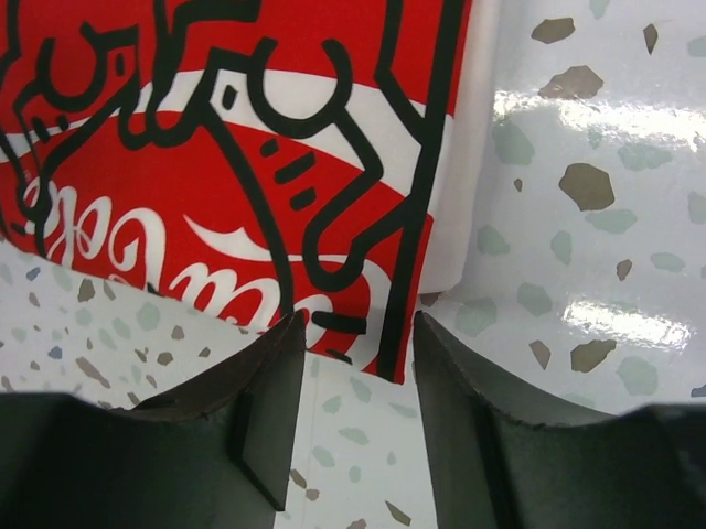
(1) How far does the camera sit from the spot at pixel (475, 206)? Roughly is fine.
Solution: About 0.18 m.
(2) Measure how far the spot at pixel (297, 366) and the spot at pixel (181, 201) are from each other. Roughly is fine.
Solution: About 0.09 m.
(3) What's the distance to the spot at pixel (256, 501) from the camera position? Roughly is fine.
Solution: About 0.09 m.
